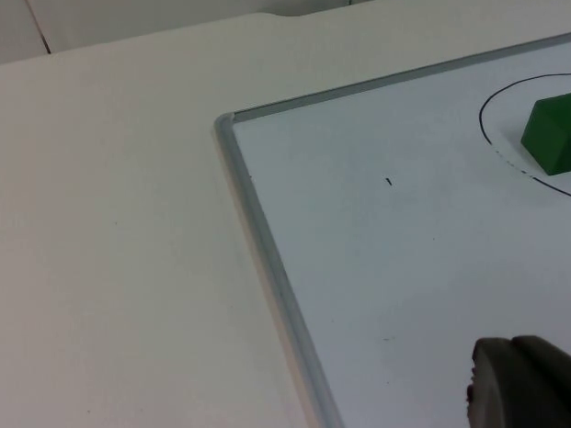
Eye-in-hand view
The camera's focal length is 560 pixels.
depth order the green cube at 554,133 vs the spot at pixel 296,411 - farther	the green cube at 554,133
the spot at pixel 375,199 range from camera	50.6 cm
range to the spot at pixel 419,158	53.8 cm
the spot at pixel 508,55 distance from lens	64.1 cm
more distant of the spot at pixel 272,225 / the spot at pixel 46,87	the spot at pixel 46,87
sensor-to-spot at pixel 97,386 distance	40.3 cm
real distance the green cube at 554,133 to the spot at pixel 97,386	42.3 cm
